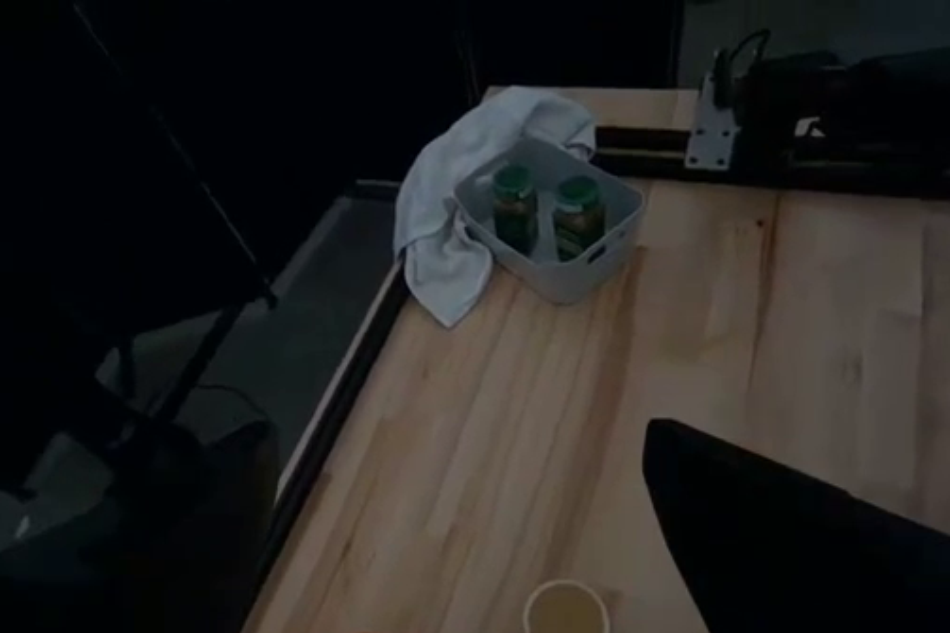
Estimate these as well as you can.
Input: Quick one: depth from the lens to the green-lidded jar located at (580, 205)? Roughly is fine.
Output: 649 mm, roughly.
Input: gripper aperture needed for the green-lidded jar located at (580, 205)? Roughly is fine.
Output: About 52 mm.
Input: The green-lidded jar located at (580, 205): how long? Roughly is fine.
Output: I make the green-lidded jar located at (580, 205) about 85 mm.
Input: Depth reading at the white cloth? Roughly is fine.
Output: Estimated at 763 mm.
